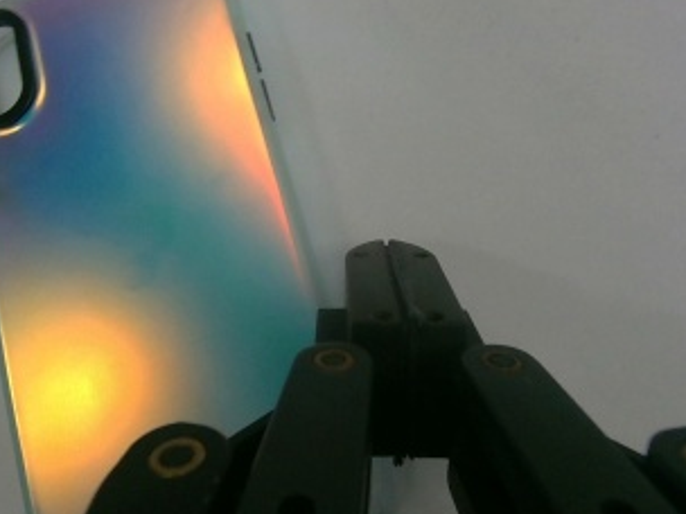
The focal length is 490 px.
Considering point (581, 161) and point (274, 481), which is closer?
point (274, 481)

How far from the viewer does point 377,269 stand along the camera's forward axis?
0.290ft

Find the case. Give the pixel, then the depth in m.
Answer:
[125, 269], 0.100 m

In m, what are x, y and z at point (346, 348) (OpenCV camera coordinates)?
(0.001, 0.013, 0.072)

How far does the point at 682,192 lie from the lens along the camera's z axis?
10.9 cm

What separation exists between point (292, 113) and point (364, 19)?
3.1cm

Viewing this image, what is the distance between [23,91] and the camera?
12.9 centimetres

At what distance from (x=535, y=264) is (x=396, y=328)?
0.051 m

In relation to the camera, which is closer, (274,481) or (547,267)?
(274,481)

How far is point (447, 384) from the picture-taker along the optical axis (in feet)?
0.245

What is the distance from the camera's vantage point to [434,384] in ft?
0.245

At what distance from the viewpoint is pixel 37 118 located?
0.416 feet

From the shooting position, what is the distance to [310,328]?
9.5 cm

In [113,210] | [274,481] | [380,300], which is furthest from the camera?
[113,210]

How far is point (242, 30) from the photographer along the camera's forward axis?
0.413 ft

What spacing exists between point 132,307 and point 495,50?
0.102 meters

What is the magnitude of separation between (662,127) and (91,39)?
14.3 cm

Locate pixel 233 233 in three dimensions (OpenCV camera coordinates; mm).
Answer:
(-26, -6, 118)
